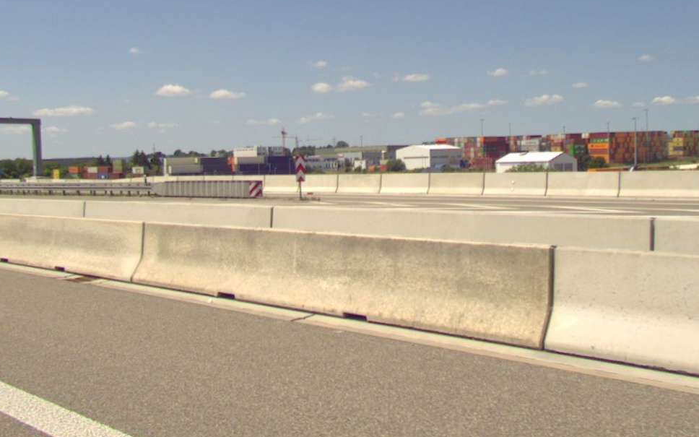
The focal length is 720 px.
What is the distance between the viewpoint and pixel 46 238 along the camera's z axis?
460 inches

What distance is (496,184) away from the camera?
36.0 meters

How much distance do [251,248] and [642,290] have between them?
441 cm

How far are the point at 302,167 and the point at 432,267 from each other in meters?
27.9

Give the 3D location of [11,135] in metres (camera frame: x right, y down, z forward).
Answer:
(-37.39, -8.94, 78.54)

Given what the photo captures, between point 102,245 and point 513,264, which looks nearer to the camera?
point 513,264

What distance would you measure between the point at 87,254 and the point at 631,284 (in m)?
7.94

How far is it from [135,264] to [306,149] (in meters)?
24.9

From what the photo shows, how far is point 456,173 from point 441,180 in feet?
4.86

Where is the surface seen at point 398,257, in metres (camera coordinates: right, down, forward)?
(0.47, 0.36, 7.00)

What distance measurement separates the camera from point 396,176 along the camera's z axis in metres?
40.5

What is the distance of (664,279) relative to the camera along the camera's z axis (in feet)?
17.9

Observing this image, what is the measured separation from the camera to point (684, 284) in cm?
532

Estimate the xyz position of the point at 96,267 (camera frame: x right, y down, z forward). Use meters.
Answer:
(-3.65, 0.68, 10.40)

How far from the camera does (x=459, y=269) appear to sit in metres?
6.59

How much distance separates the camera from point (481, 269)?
6423mm

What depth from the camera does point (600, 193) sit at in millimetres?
32029

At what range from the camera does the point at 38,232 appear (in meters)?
12.0

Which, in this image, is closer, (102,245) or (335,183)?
(102,245)

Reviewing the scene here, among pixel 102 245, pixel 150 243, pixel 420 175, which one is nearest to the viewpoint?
pixel 150 243

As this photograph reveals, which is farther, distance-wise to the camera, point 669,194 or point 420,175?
point 420,175

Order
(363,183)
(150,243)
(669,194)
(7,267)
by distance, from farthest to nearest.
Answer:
(363,183) > (669,194) > (7,267) > (150,243)

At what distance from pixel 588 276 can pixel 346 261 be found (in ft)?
8.23
